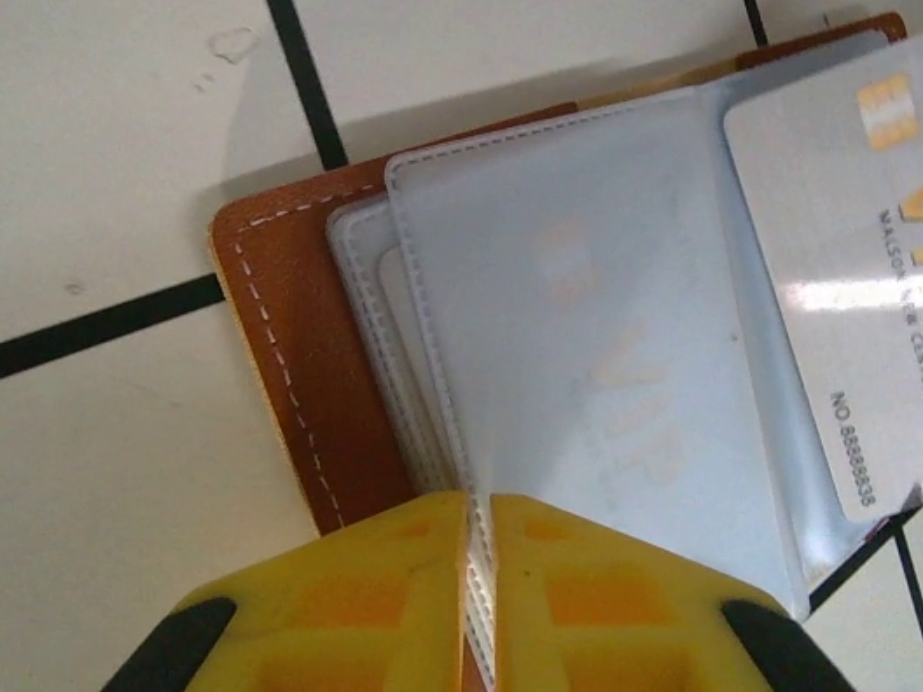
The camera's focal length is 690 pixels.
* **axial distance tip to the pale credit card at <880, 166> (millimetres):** 46
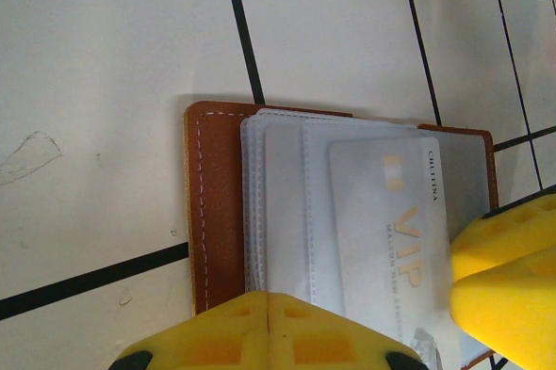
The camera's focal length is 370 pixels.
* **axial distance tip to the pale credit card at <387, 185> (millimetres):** 36
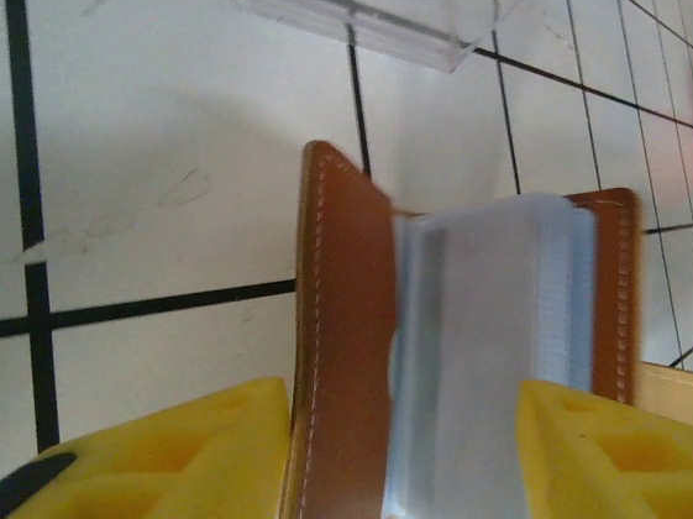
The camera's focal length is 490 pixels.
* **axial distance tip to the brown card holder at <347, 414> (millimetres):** 13
